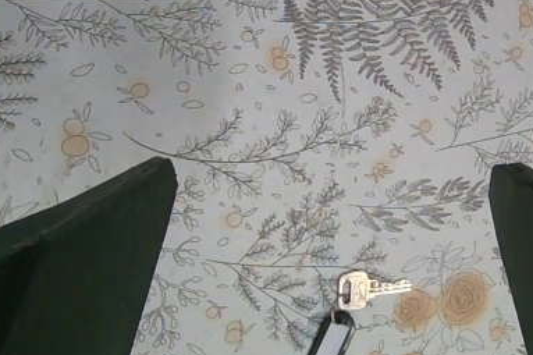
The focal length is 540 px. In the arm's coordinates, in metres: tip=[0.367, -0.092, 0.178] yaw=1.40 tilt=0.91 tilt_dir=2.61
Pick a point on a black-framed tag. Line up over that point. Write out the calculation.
Black-framed tag: at (326, 354)
Going straight down, the gripper lands at: (210, 125)
Gap right in the picture ≈ 0.069 m
Gap up in the picture ≈ -0.145 m
Picture right, in the arm's axes = (cos(yaw), sin(yaw)) = (cos(1.40), sin(1.40)) = (0.170, 0.985)
Picture up, in the arm's axes = (-sin(yaw), cos(yaw)) = (-0.985, 0.170)
Move = gap right × picture right + gap up × picture up = 0.069 × (0.170, 0.985) + (-0.145) × (-0.985, 0.170) = (0.155, 0.043) m
New position = tip + move = (0.367, -0.092) + (0.155, 0.043) = (0.522, -0.049) m
Distance to move = √(0.155² + 0.043²) = 0.161 m
Lined up before moving (within 0.02 m)? 0.161 ≥ 0.02, so no
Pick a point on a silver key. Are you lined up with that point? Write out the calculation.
Silver key: at (356, 287)
Going straight down, the gripper lands at: (210, 125)
Gap right in the picture ≈ 0.090 m
Gap up in the picture ≈ -0.106 m
Picture right, in the arm's axes = (cos(yaw), sin(yaw)) = (cos(1.40), sin(1.40)) = (0.170, 0.985)
Picture up, in the arm's axes = (-sin(yaw), cos(yaw)) = (-0.985, 0.170)
Move = gap right × picture right + gap up × picture up = 0.090 × (0.170, 0.985) + (-0.106) × (-0.985, 0.170) = (0.120, 0.071) m
New position = tip + move = (0.367, -0.092) + (0.120, 0.071) = (0.487, -0.021) m
Distance to move = √(0.120² + 0.071²) = 0.139 m
Lined up (within 0.02 m)? 0.139 ≥ 0.02, so no
